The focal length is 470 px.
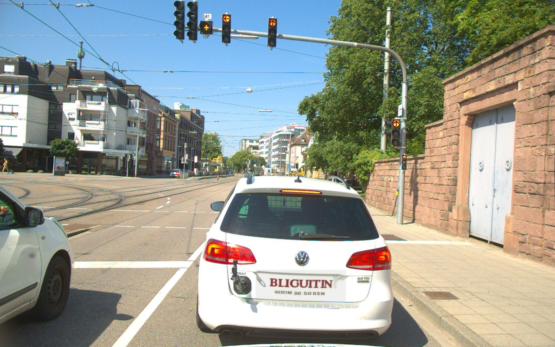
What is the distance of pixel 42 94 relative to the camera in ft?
222

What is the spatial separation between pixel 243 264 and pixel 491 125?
892cm

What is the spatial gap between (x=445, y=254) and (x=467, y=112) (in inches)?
168

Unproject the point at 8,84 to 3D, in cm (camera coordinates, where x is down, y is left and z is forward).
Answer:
(-1116, 3712, 6343)

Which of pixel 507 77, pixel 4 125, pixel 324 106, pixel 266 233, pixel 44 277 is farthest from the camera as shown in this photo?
pixel 4 125

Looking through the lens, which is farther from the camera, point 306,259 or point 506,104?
point 506,104

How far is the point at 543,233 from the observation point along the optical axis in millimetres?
7966

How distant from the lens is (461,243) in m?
10.3

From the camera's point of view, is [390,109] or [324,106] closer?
[390,109]

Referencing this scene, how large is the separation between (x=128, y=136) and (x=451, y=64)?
205 ft

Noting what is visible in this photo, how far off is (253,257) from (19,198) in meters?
2.26

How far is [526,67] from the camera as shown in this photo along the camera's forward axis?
875cm

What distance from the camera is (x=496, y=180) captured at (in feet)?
34.0

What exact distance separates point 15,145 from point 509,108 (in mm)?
65676

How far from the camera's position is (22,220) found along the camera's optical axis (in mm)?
4169

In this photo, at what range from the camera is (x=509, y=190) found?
9765 millimetres

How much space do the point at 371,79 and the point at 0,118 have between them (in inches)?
2274

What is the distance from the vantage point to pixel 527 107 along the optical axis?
342 inches

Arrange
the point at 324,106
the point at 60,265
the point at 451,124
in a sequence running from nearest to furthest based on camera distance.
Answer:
1. the point at 60,265
2. the point at 451,124
3. the point at 324,106

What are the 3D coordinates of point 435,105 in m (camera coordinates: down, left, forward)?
(-2.65, -6.56, 19.90)

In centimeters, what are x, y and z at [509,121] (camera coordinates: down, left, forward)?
(-99, -483, 991)

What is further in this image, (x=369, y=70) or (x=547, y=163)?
(x=369, y=70)

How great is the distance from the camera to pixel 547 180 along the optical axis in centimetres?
799
